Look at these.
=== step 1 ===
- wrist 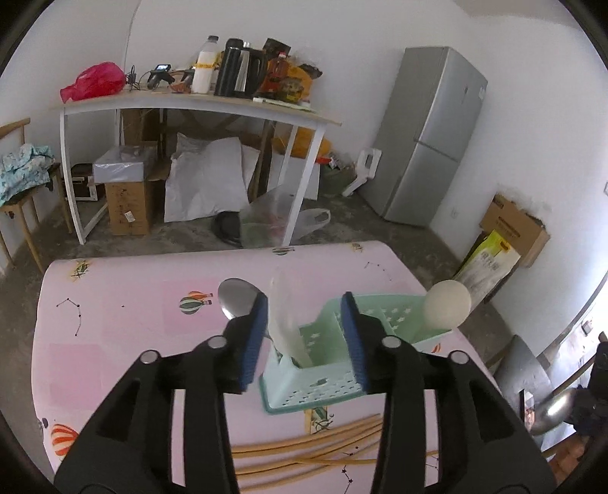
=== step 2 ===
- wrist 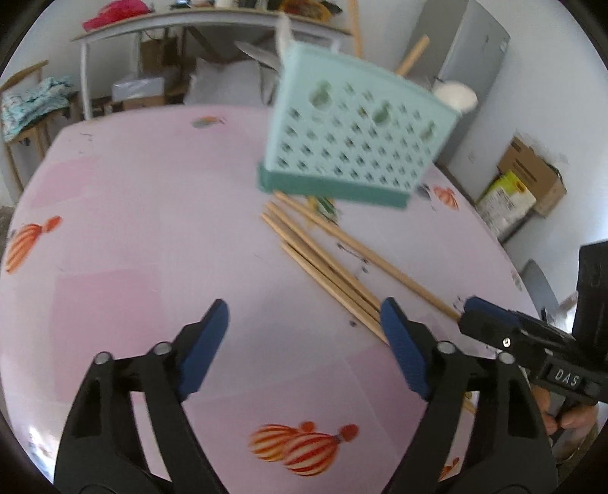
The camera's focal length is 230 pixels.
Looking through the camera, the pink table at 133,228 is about 15 cm away.
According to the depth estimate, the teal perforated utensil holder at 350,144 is 20 cm from the camera.
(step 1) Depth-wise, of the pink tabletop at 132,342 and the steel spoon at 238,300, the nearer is the steel spoon.
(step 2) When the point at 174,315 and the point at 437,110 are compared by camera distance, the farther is the point at 437,110.
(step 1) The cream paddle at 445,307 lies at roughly 21 cm from the camera.
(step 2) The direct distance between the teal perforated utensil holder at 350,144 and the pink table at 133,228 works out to 20 cm.
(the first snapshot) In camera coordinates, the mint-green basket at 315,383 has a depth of 17 cm.
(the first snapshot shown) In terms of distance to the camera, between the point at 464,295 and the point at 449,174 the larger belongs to the point at 449,174.
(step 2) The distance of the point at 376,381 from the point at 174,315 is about 13 cm.
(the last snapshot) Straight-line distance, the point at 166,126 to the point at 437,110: 34 cm.
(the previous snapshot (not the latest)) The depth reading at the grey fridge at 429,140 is 151 cm.
